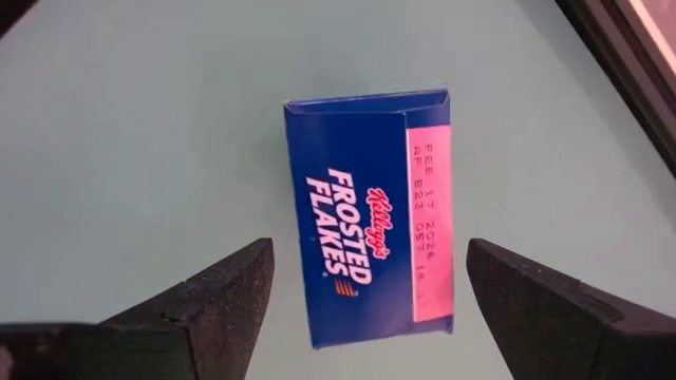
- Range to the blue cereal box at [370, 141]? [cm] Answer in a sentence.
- The blue cereal box has a depth from the camera of 8.9 centimeters.
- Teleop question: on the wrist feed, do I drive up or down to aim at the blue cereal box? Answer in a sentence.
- To point right at the blue cereal box, the image-frame shift for the gripper is up.
